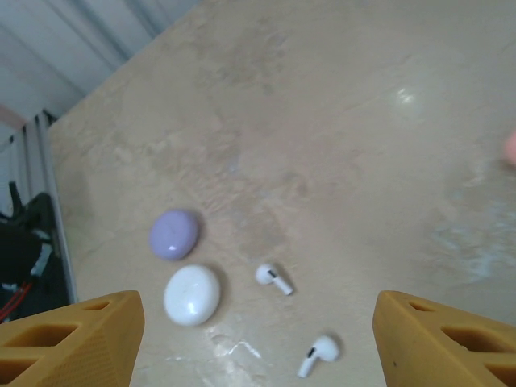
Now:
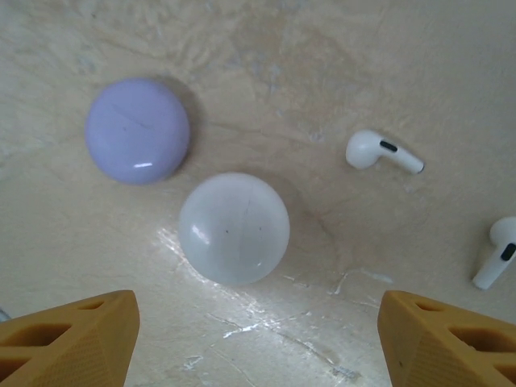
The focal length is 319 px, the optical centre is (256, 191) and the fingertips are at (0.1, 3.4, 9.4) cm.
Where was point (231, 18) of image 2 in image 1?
[235, 194]
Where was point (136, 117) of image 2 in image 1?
[173, 227]
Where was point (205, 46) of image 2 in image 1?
[219, 203]
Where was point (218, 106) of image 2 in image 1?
[214, 233]
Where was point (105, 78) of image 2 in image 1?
[175, 205]
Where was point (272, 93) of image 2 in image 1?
[238, 233]
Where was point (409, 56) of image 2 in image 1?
[306, 233]
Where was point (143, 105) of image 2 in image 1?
[178, 223]
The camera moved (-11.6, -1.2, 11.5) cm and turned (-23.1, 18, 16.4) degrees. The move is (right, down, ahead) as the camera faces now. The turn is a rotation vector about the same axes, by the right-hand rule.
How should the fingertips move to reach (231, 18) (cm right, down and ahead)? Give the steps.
In image 1: (235, 194)
Lens distortion: small
With the camera's turn undone = (235, 194) rotated by (23.1, -18, -16.4) degrees = (104, 77)
Disparity in x = 104 − 231 = -127 px
Pixels from centre = 104 − 256 = -152 px
Depth = (focal length × move right − pixels from centre × move ahead) / disparity = (319 × (-11.6) − (-152) × 11.5) / (-127) = (-3700.4 − (-1748)) / (-127) = -1952.4 / (-127) = 15.4 cm
Right of the camera = (x − centre x) × depth / focal length = (231 − 256) × 15.4 / 319 = -1.2 cm
Down from the camera = (y − centre y) × depth / focal length = (18 − 191) × 15.4 / 319 = -8.4 cm
Offset = (right, down, depth) − fingertips = (-1.2, -8.4, 15.4) − (0.1, 3.4, 9.4) = (-1.3, -11.8, 6.0) cm
Is that point where the fingertips would close? no
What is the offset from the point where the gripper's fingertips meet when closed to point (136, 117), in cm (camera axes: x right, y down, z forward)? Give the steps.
In image 1: (173, 227)
Lens distortion: small
With the camera's turn undone = (173, 227) rotated by (23.1, -18, -16.4) degrees = (46, 135)
Disparity in x = 46 − 136 = -90 px
Pixels from centre = 46 − 256 = -210 px
Depth = (focal length × move right − pixels from centre × move ahead) / disparity = (319 × (-11.6) − (-210) × 11.5) / (-90) = (-3700.4 − (-2415)) / (-90) = -1285.4 / (-90) = 14.3 cm
Right of the camera = (x − centre x) × depth / focal length = (136 − 256) × 14.3 / 319 = -5.4 cm
Down from the camera = (y − centre y) × depth / focal length = (117 − 191) × 14.3 / 319 = -3.3 cm
Offset = (right, down, depth) − fingertips = (-5.4, -3.3, 14.3) − (0.1, 3.4, 9.4) = (-5.5, -6.7, 4.9) cm
Is that point where the fingertips would close? no
